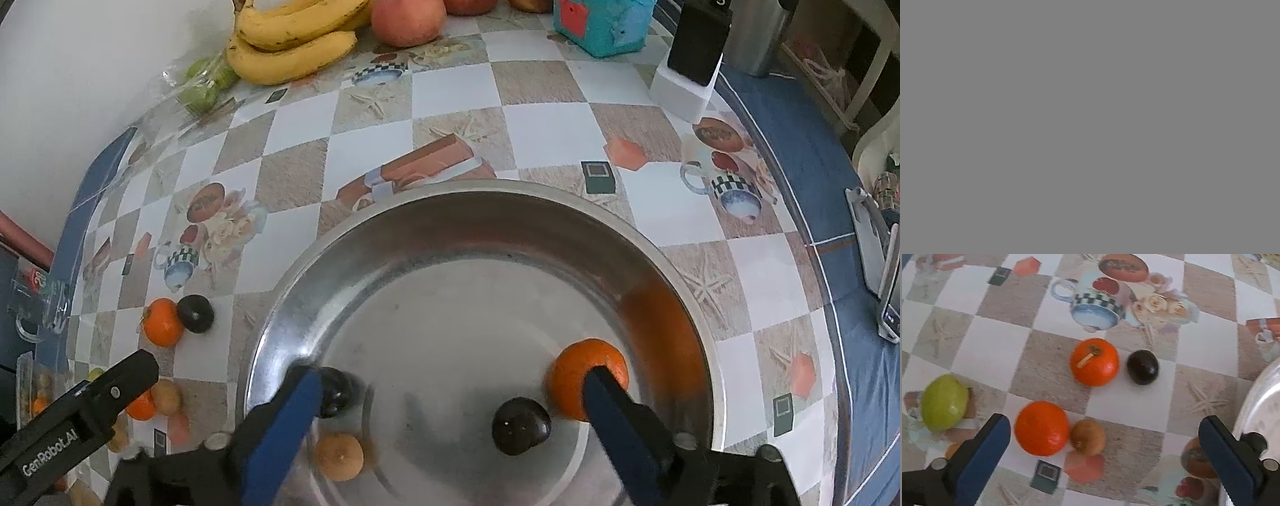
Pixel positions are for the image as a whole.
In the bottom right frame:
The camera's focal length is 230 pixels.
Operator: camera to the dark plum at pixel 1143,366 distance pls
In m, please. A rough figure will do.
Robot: 0.17
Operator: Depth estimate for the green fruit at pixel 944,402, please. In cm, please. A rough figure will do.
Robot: 14
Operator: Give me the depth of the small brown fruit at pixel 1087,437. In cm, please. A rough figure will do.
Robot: 15
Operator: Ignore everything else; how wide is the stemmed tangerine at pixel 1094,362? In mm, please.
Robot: 37
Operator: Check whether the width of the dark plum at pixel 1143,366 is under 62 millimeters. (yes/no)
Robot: Yes.
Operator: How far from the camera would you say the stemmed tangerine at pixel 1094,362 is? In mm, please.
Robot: 159
